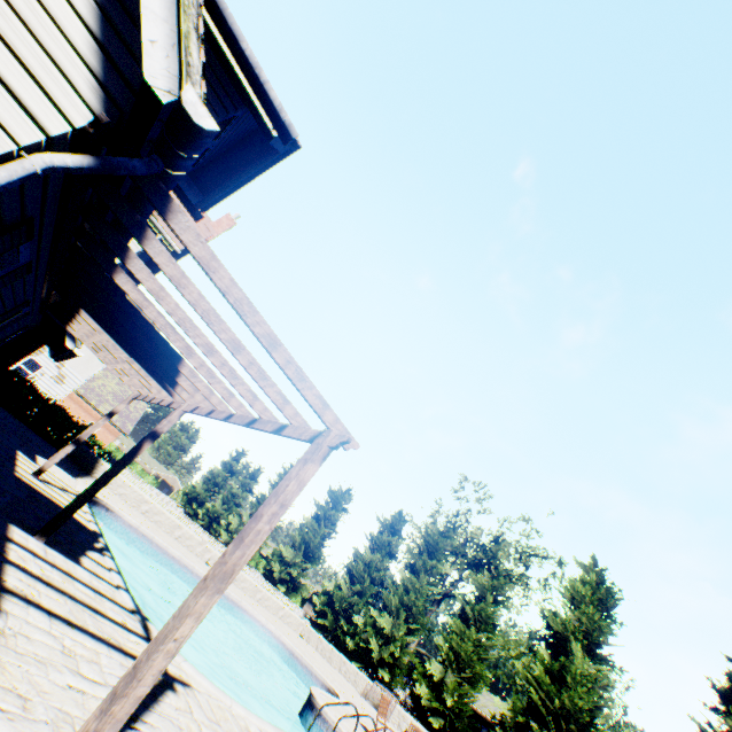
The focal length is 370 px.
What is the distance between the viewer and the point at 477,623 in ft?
77.7

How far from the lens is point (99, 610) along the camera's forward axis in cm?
520

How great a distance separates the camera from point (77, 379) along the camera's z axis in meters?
24.8

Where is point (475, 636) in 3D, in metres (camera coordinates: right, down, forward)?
(6.79, 16.86, 22.94)

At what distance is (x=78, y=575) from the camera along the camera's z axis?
5.80 metres

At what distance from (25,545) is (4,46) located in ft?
20.3

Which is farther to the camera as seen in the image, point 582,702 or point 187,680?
point 582,702

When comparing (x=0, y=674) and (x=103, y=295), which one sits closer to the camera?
(x=0, y=674)

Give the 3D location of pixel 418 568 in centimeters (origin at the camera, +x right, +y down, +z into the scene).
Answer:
(388, 1528, 2773)

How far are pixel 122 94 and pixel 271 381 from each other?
2.78m

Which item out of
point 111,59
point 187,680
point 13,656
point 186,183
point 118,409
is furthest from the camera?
point 118,409

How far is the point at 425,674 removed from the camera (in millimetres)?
22547

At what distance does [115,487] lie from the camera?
19036mm

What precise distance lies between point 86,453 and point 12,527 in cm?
1544

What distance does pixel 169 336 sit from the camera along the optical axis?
16.5 ft

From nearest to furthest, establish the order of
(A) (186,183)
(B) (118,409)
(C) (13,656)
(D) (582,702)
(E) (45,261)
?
(C) (13,656) < (E) (45,261) < (A) (186,183) < (B) (118,409) < (D) (582,702)

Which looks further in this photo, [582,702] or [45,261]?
[582,702]

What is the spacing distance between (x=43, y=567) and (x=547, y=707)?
82.6ft

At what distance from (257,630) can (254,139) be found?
21.3 m

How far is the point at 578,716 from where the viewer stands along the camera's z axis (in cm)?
1841

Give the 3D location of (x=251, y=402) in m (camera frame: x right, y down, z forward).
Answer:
(-1.56, 0.49, 4.99)

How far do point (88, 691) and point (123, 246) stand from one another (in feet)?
14.5

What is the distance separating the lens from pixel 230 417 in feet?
18.8
